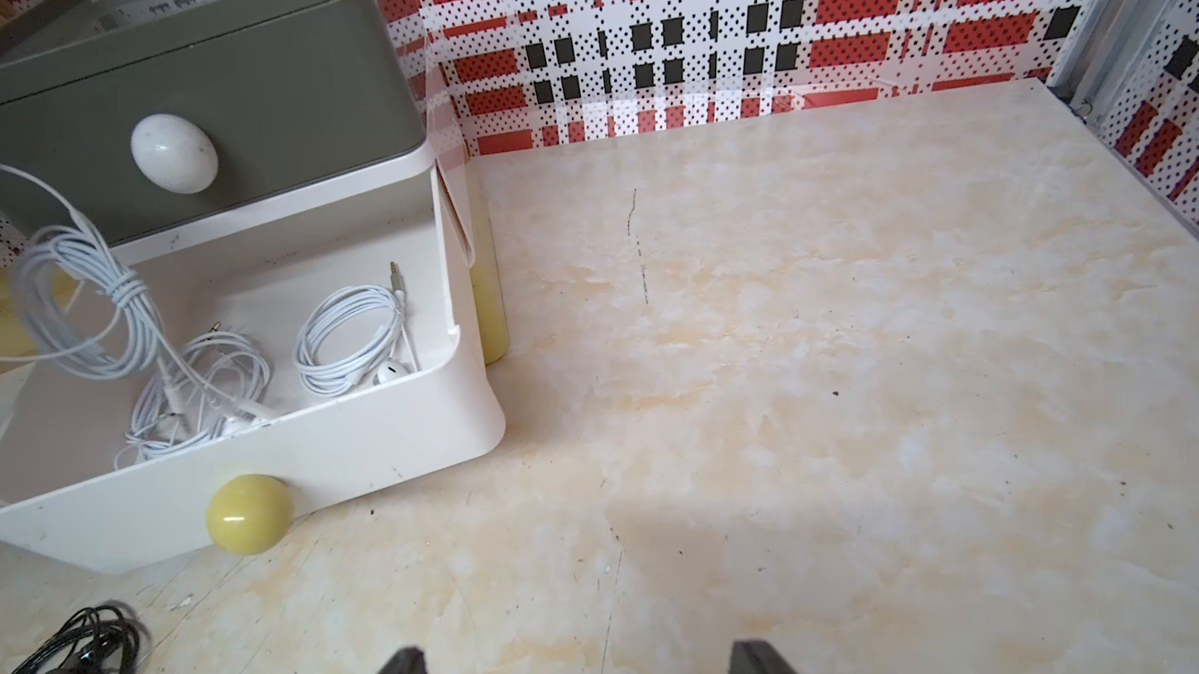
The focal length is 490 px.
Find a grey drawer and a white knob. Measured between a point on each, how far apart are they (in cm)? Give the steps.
Grey drawer: pixel (296, 89), depth ≈ 21.4 cm
White knob: pixel (174, 153), depth ≈ 20.2 cm
Offset in the image plane ≈ 5.4 cm
Depth offset = 21.4 - 20.2 = 1.2 cm
Distance = sqrt(offset in the image plane^2 + depth offset^2) = sqrt(5.4^2 + 1.2^2) = 5.5 cm
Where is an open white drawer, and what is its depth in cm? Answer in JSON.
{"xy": [99, 520], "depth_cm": 19.2}
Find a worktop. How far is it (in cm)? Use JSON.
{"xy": [856, 429], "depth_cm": 27.8}
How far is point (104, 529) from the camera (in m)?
0.197
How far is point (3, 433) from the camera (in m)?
0.202
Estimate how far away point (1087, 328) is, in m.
0.289
